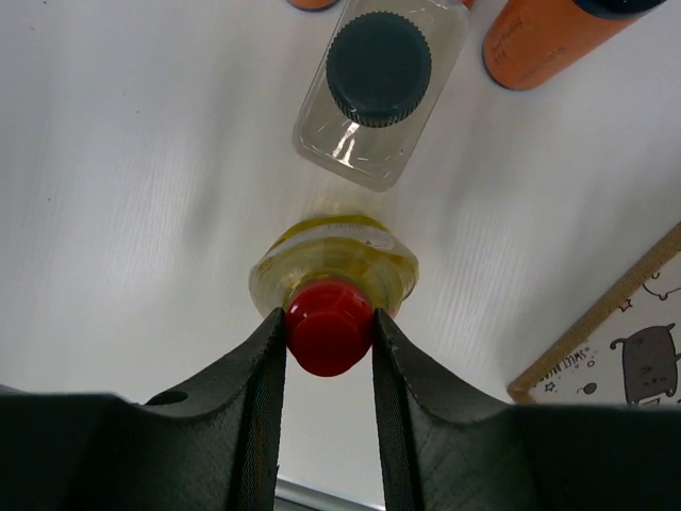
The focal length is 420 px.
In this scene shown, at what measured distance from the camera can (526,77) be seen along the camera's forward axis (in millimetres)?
265

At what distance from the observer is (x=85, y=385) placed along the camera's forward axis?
1.191 ft

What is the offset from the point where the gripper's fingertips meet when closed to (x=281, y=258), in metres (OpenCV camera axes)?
(-0.021, -0.021, 0.025)

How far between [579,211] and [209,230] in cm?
28.6

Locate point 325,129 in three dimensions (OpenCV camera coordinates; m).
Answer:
(-0.006, -0.049, 0.158)

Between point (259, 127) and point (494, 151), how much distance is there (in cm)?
17.8

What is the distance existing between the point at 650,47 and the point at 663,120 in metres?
0.051

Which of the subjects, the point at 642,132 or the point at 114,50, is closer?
the point at 642,132

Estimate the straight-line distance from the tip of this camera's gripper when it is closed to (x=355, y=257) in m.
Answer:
0.029

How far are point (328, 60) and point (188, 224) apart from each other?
230 millimetres

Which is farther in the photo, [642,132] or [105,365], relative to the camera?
[105,365]

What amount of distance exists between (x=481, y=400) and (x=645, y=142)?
1.041 feet

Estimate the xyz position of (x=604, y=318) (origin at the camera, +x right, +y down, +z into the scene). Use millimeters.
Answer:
(202, 45, 314)

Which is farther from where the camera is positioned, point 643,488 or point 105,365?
point 105,365

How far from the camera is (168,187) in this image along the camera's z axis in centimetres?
33.1

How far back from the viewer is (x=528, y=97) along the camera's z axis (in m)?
0.300

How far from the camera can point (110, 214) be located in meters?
0.337

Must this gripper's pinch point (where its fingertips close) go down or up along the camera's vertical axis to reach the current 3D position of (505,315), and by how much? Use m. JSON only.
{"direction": "down", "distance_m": 0.025}

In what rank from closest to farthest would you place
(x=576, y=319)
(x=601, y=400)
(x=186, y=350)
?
(x=601, y=400)
(x=576, y=319)
(x=186, y=350)

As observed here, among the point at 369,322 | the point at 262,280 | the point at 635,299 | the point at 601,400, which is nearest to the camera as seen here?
the point at 369,322

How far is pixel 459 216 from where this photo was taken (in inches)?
12.55

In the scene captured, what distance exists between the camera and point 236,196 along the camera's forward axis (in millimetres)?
328

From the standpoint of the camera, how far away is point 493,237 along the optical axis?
1.048ft

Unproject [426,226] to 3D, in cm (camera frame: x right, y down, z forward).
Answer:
(6.6, -2.5, 32.2)

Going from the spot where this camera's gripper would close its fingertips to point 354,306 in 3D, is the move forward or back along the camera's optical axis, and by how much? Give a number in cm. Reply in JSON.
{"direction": "back", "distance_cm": 1.9}

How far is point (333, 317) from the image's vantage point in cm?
12.4

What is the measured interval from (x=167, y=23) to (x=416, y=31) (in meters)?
0.255
